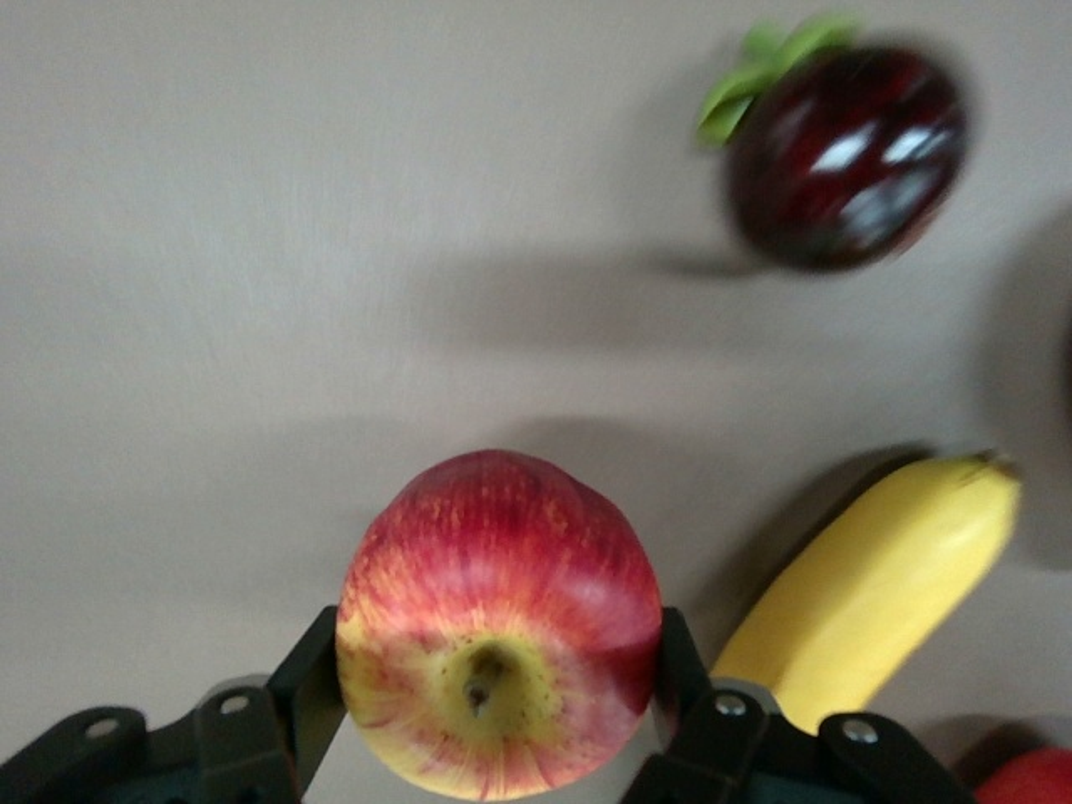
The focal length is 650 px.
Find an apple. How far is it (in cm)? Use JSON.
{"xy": [499, 623], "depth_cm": 12.7}
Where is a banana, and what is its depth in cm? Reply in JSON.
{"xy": [858, 602], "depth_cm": 19.1}
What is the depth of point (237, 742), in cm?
9.9
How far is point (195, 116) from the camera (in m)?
0.197
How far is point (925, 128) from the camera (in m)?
0.153
